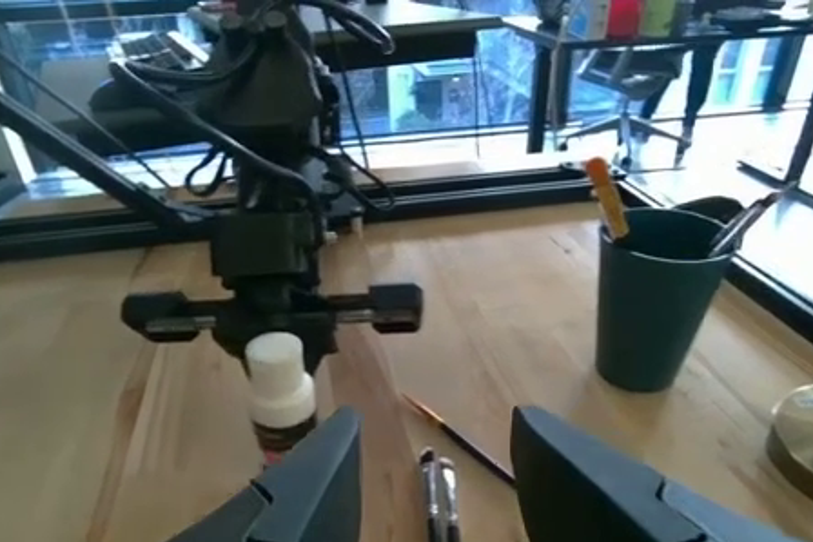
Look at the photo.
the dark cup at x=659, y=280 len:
122 mm.
